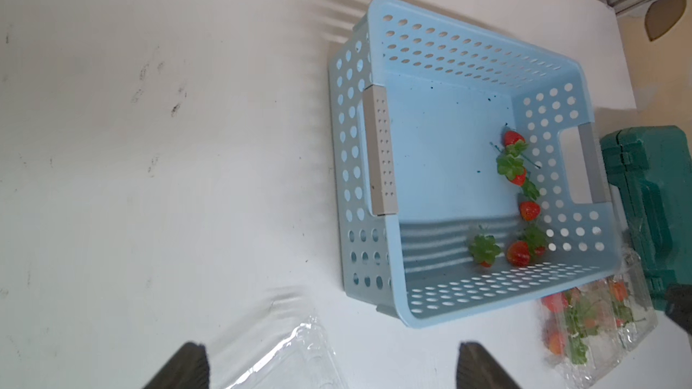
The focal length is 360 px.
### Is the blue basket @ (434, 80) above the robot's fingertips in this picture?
Yes.

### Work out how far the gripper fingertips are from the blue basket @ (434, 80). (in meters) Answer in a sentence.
The blue basket is 0.343 m away.

